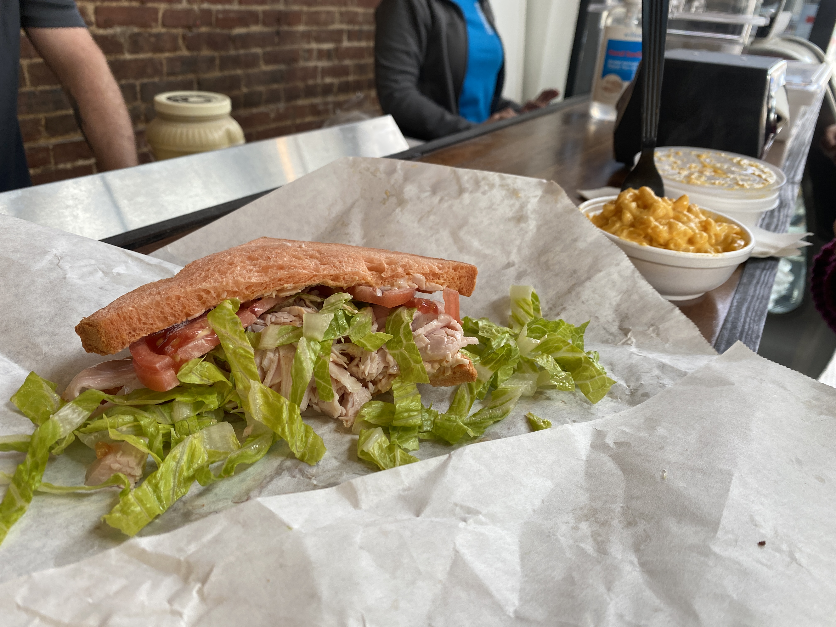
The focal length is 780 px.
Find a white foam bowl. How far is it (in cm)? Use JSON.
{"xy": [677, 263], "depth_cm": 51.6}
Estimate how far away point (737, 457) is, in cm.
36.0
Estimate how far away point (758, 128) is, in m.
0.769
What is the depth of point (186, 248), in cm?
53.8
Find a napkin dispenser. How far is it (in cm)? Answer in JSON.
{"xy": [707, 105], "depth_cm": 78.1}
